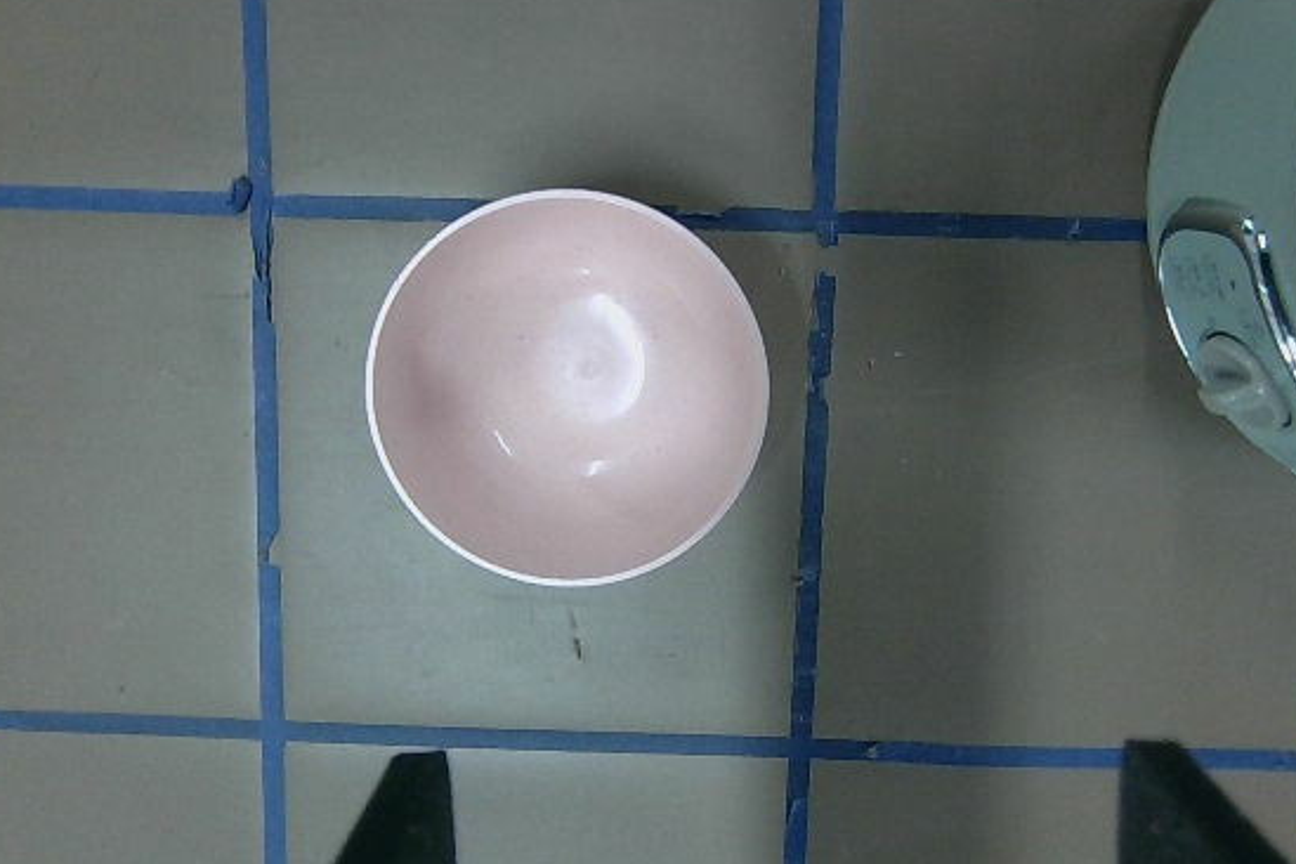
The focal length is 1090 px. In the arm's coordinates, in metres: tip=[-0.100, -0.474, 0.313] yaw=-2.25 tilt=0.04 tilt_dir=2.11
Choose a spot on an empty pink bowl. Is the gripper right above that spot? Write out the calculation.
Empty pink bowl: at (567, 390)
Spot straight below the gripper: (736, 434)
Gap right in the picture: about -0.071 m
Gap up in the picture: about 0.010 m
Picture right, in the arm's axes = (cos(yaw), sin(yaw)) = (cos(-2.25), sin(-2.25)) = (-0.628, -0.778)
Picture up, in the arm's axes = (-sin(yaw), cos(yaw)) = (0.778, -0.628)
Move = gap right * picture right + gap up * picture up = -0.071 * (-0.628, -0.778) + 0.010 * (0.778, -0.628) = (0.052, 0.049) m
Goal = tip + move = (-0.100, -0.474) + (0.052, 0.049) = (-0.048, -0.425) m
Distance to move = sqrt(0.052^2 + 0.049^2) = 0.071 m
Lined up (within 0.02 m)? 0.071 >= 0.02, so no
